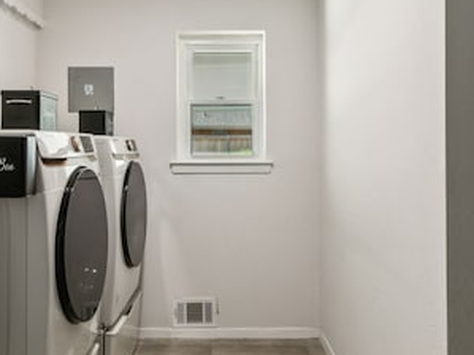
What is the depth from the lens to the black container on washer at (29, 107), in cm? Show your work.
Opposite edges: (0, 109), (57, 109)
Real span across the line of sight: about 24.7 cm
Span in the image = 57 - 0 = 57 px
Focal length: about 480 px
Distance = focal length * real span / span in the image = 480 * 24.7 / 57 = 208.0 cm
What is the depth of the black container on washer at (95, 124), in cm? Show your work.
Opposite edges: (78, 122), (113, 122)
Real span across the line of sight: about 20.7 cm
Span in the image = 113 - 78 = 35 px
Distance = focal length * real span / span in the image = 480 * 20.7 / 35 = 283.9 cm
